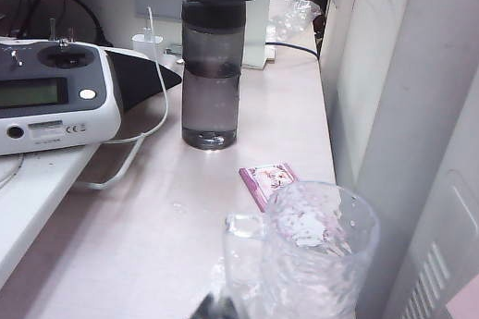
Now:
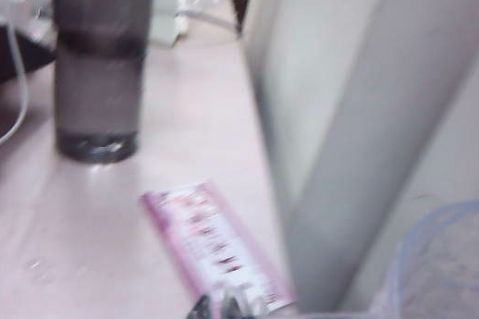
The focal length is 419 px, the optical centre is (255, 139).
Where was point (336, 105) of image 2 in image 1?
[376, 103]
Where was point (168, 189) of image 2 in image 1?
[257, 166]
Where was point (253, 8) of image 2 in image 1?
[327, 35]
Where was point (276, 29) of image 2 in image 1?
[346, 49]
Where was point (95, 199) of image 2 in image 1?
[209, 170]
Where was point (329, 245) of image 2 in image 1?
[383, 216]
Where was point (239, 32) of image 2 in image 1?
[317, 54]
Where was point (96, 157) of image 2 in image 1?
[208, 145]
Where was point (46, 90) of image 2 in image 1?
[177, 101]
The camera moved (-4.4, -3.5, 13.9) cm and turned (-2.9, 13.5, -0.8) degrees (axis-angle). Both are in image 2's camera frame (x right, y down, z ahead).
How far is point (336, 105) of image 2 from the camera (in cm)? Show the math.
Same point in image 1: (376, 103)
Lens distortion: small
With the camera's turn undone = (376, 103) rotated by (2.9, -13.5, 0.8) degrees = (275, 84)
Shift in x = 275 - 336 = -61 px
Pixels from centre = 275 - 255 = 20 px
Depth = (focal length * move right - pixels from centre * move ahead) / shift = (419 * (-4.4) - 20 * 13.9) / (-61) = (-1843.6 - 278) / (-61) = -2121.6 / (-61) = 34.8 cm
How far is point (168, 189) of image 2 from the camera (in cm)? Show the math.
Same point in image 1: (257, 166)
Lens distortion: small
With the camera's turn undone = (257, 166) rotated by (2.9, -13.5, 0.8) degrees = (156, 144)
Shift in y = 144 - 189 = -45 px
Pixels from centre = 144 - 139 = 5 px
Depth = (focal length * move down - pixels from centre * move ahead) / shift = (419 * (-3.5) - 5 * 13.9) / (-45) = (-1466.5 - 69.5) / (-45) = -1536 / (-45) = 34.1 cm
